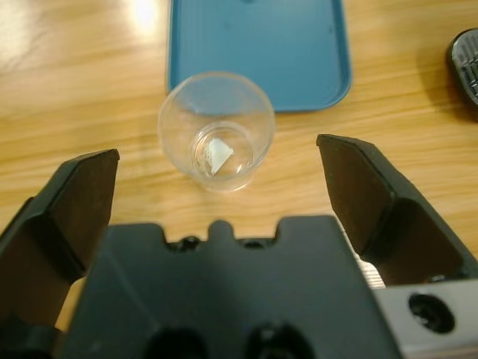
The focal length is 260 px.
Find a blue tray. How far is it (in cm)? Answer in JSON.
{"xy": [258, 9], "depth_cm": 26.6}
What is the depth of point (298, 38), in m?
0.255
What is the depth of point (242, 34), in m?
0.261
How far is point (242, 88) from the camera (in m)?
0.167
